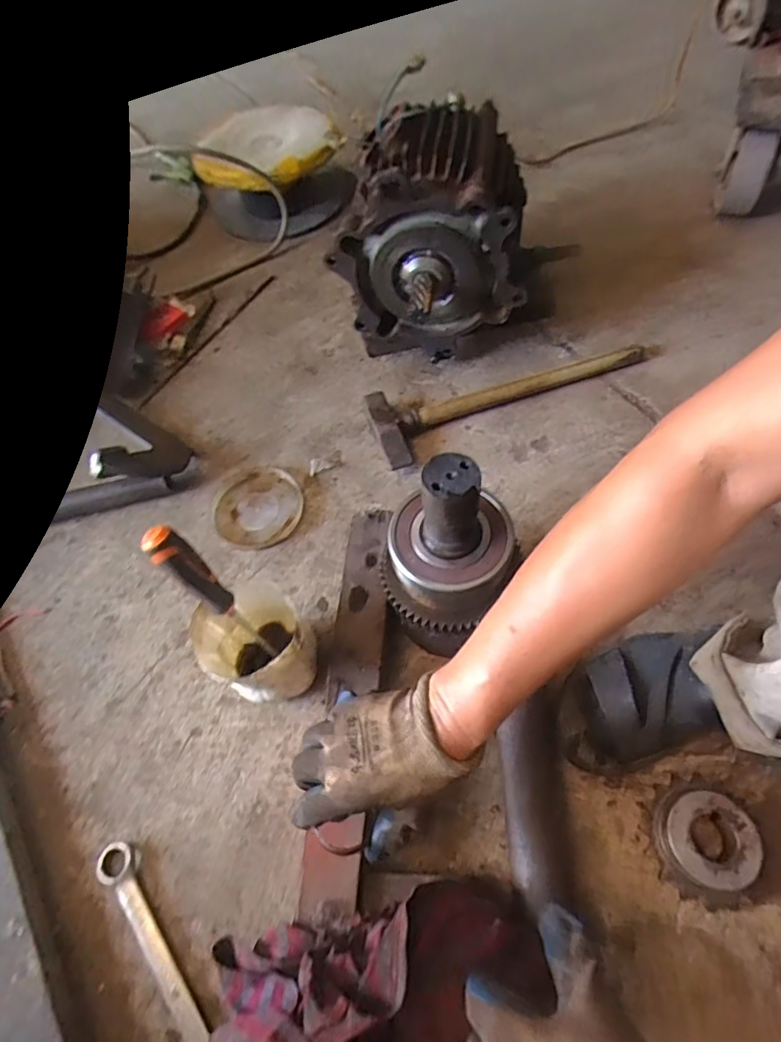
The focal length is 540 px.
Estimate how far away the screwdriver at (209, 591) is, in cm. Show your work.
Edge pixels: (144, 534), (279, 652)
True span across the view ~ 16.1 cm
Span in pixels = sqrt((279 - 144)**2 + (652 - 534)**2) = 179 px
Distance from the camera = focal length * true span / span in pixels = 540 * 16.1 / 179 = 48.6 cm
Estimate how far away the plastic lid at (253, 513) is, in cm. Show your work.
Edge pixels: (212, 508), (305, 508)
True span across the view ~ 11.8 cm
Span in pixels = 305 - 212 = 93 px
Distance from the camera = focal length * true span / span in pixels = 540 * 11.8 / 93 = 68.5 cm
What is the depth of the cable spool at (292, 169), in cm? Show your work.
Edge pixels: (193, 174), (353, 174)
True span across the view ~ 29.7 cm
Span in pixels = 353 - 193 = 160 px
Distance from the camera = focal length * true span / span in pixels = 540 * 29.7 / 160 = 100.2 cm
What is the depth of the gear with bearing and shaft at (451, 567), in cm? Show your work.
Edge pixels: (490, 493), (401, 626)
True span across the view ~ 13.4 cm
Span in pixels = sqrt((490 - 401)**2 + (626 - 493)**2) = 160 px
Distance from the camera = focal length * true span / span in pixels = 540 * 13.4 / 160 = 45.2 cm
